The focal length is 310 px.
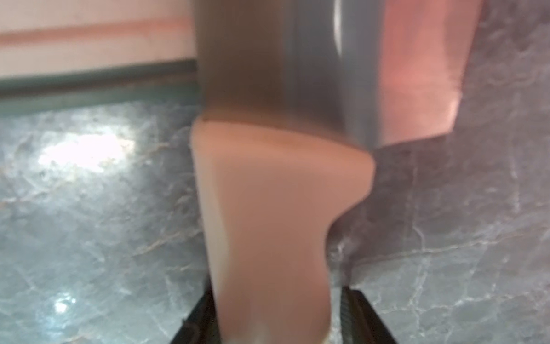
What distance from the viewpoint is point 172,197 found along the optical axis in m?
0.08

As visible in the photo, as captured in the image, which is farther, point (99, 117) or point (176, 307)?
point (176, 307)

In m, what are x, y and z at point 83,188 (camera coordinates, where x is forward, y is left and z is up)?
(0.072, 0.044, -0.003)

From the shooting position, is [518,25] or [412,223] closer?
[518,25]

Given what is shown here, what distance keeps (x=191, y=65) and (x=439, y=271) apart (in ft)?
0.33

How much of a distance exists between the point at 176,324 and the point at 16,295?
45mm

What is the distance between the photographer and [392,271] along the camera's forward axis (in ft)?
0.35

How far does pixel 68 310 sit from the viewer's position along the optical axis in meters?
0.10

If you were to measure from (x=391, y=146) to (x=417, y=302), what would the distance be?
70 mm

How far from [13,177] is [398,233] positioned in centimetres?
9.9

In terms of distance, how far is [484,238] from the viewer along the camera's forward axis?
0.335 ft

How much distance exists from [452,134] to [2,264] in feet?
0.39

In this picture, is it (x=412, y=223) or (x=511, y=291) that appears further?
(x=511, y=291)

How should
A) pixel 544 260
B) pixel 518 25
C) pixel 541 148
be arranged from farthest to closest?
1. pixel 544 260
2. pixel 541 148
3. pixel 518 25

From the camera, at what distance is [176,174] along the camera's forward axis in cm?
7.3

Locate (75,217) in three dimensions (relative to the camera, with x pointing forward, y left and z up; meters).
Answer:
(0.076, 0.048, -0.010)

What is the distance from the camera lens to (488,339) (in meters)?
0.14

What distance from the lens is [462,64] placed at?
0.07 m

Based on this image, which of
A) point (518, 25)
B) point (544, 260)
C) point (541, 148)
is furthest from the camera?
point (544, 260)

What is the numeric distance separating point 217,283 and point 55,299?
5.1cm

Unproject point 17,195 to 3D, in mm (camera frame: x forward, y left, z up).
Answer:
(71, 58, -5)

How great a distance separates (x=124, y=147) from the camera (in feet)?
0.22

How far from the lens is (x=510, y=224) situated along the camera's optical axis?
99 millimetres
